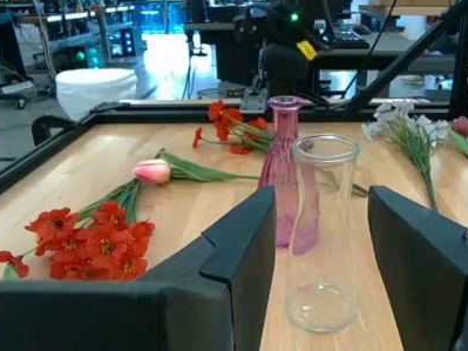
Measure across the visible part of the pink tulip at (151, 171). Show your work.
Real size ≈ 4.6 cm
Edge pixels: (134, 171), (170, 171)
Apparent size = 170 - 134 = 36 px
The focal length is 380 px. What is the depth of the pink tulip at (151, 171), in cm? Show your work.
Distance from the camera = focal length * real size / apparent size = 380 * 4.6 / 36 = 48.6 cm
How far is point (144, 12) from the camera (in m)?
4.50
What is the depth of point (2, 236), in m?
0.40
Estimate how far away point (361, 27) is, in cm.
168.3
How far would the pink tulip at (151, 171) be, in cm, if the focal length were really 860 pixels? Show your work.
Distance from the camera = focal length * real size / apparent size = 860 * 4.6 / 36 = 109.9 cm
